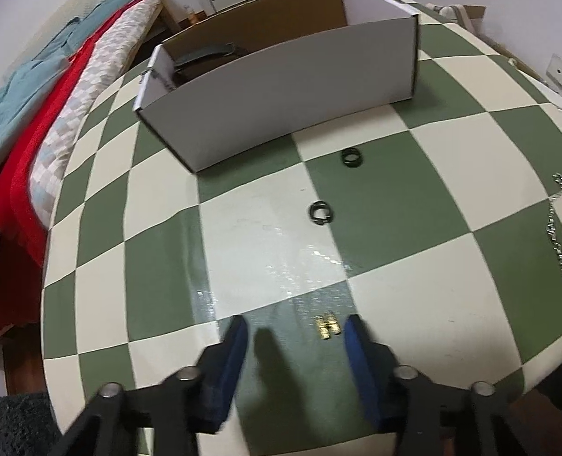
The point at (360, 142) closer than 10 cm to the lens?
No.
Give me the range from the camera to the point at (366, 132). I need it in centimetres. Reply in plain English.
Its depth is about 16.8 cm.
Checking: how far is the point at (253, 431) from the point at (360, 142), in centimetres? Reply in plain English.
That's roughly 18.4 cm.
Compare the depth of the point at (163, 117) and the point at (253, 431). Which is farther? Reply in plain English.
The point at (163, 117) is further away.
